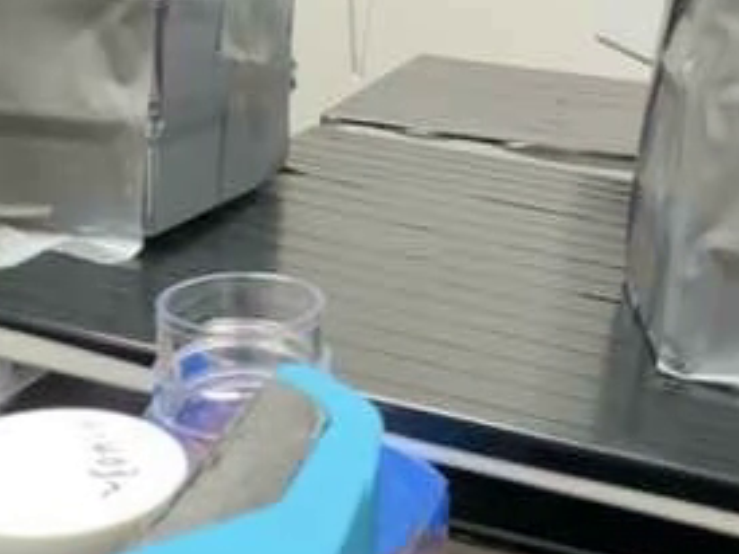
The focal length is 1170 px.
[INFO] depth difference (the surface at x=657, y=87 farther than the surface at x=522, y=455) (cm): 7
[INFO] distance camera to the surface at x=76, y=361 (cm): 30
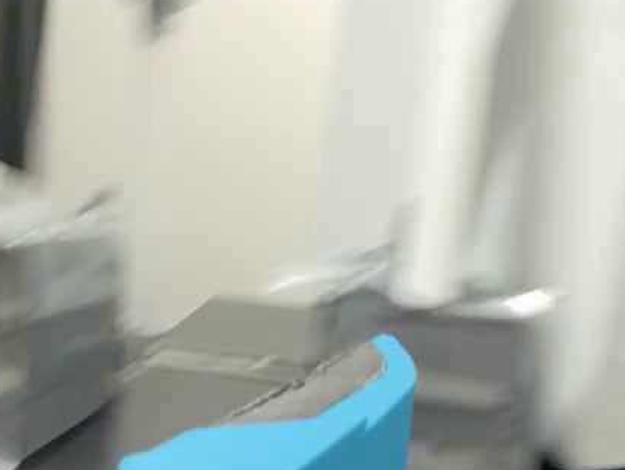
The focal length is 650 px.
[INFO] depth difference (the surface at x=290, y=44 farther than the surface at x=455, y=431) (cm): 86
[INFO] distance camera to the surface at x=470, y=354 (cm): 27
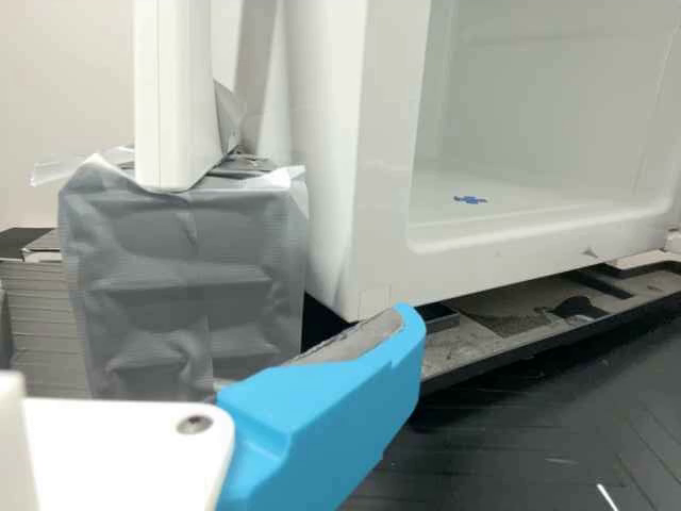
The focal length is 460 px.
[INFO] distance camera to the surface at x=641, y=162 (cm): 35
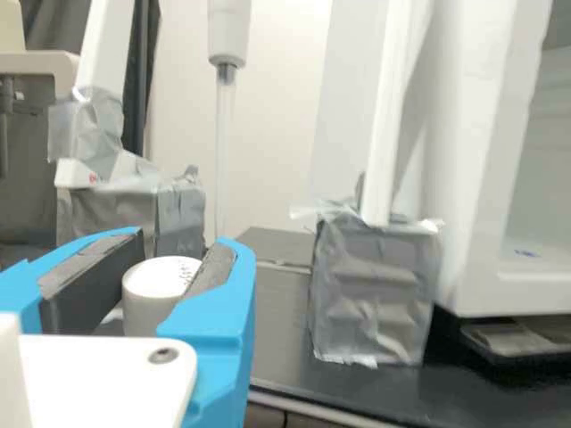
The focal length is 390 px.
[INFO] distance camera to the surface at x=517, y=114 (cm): 30
